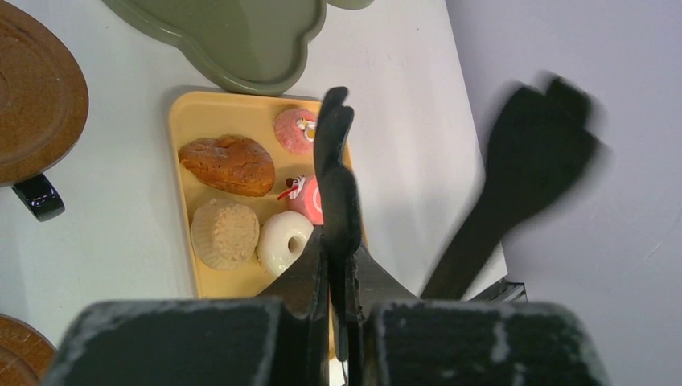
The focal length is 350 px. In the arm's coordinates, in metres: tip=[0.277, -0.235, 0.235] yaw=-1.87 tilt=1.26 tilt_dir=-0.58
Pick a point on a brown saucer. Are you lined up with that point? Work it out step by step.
Brown saucer: pixel (43, 88)
Where the gripper would land if lowered straight down: (178, 263)
Offset right in the picture ~ -0.112 m
Offset up in the picture ~ 0.088 m
Picture right, in the arm's axes = (cos(yaw), sin(yaw)) = (cos(-1.87), sin(-1.87)) = (-0.295, -0.956)
Picture up, in the arm's axes = (-sin(yaw), cos(yaw)) = (0.956, -0.295)
Move = offset right * picture right + offset up * picture up = -0.112 * (-0.295, -0.956) + 0.088 * (0.956, -0.295) = (0.117, 0.081) m
New position = tip + move = (0.277, -0.235) + (0.117, 0.081) = (0.394, -0.154) m
Distance to move = sqrt(0.117**2 + 0.081**2) = 0.142 m
Lined up (within 0.02 m)? 0.142 >= 0.02, so no
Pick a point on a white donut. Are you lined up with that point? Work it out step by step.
White donut: pixel (287, 227)
Where the gripper would land if lowered straight down: (178, 263)
Offset right in the picture ~ 0.091 m
Offset up in the picture ~ 0.040 m
Picture right, in the arm's axes = (cos(yaw), sin(yaw)) = (cos(-1.87), sin(-1.87)) = (-0.295, -0.956)
Picture up, in the arm's axes = (-sin(yaw), cos(yaw)) = (0.956, -0.295)
Move = offset right * picture right + offset up * picture up = 0.091 * (-0.295, -0.956) + 0.040 * (0.956, -0.295) = (0.011, -0.099) m
New position = tip + move = (0.277, -0.235) + (0.011, -0.099) = (0.288, -0.334) m
Distance to move = sqrt(0.011**2 + (-0.099)**2) = 0.100 m
Lined up (within 0.02 m)? 0.100 >= 0.02, so no
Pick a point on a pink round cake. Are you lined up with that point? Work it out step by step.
Pink round cake: pixel (297, 120)
Where the gripper would land if lowered straight down: (178, 263)
Offset right in the picture ~ 0.098 m
Offset up in the picture ~ 0.163 m
Picture right, in the arm's axes = (cos(yaw), sin(yaw)) = (cos(-1.87), sin(-1.87)) = (-0.295, -0.956)
Picture up, in the arm's axes = (-sin(yaw), cos(yaw)) = (0.956, -0.295)
Move = offset right * picture right + offset up * picture up = 0.098 * (-0.295, -0.956) + 0.163 * (0.956, -0.295) = (0.127, -0.142) m
New position = tip + move = (0.277, -0.235) + (0.127, -0.142) = (0.404, -0.377) m
Distance to move = sqrt(0.127**2 + (-0.142)**2) = 0.191 m
Lined up (within 0.02 m)? 0.191 >= 0.02, so no
